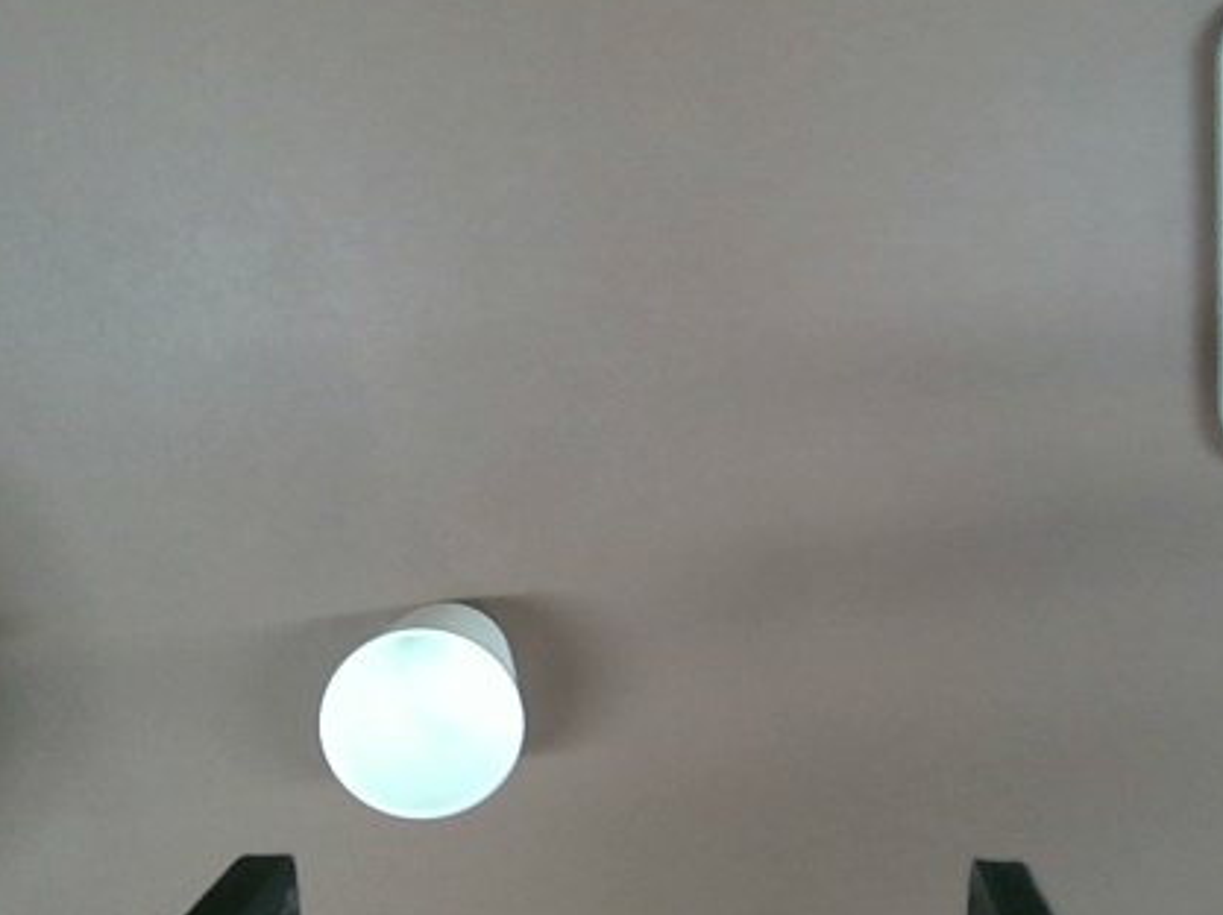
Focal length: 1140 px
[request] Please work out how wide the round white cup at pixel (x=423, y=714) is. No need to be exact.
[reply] Close to 8 centimetres.
